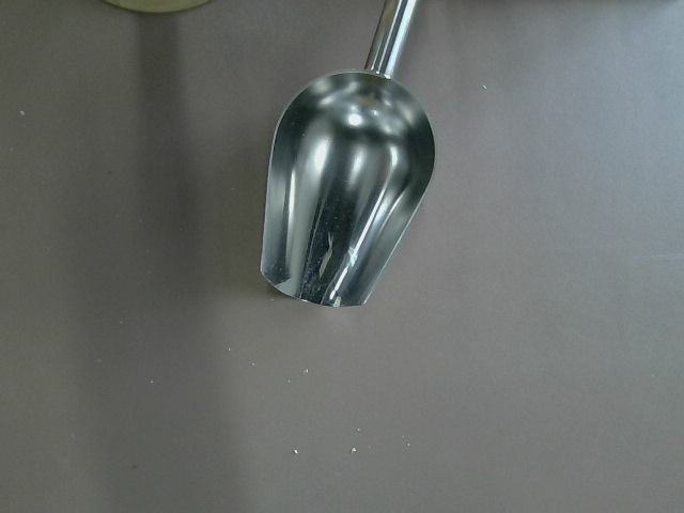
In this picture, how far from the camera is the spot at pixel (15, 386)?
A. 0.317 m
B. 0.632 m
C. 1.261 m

A

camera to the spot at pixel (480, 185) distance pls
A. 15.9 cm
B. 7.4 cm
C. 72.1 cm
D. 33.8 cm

D

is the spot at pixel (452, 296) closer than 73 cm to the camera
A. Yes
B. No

A

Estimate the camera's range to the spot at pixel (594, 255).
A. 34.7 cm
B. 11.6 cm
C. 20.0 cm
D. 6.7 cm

A

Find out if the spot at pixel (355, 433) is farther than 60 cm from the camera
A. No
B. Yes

A

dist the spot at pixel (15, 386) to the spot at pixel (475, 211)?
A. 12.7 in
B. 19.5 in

A

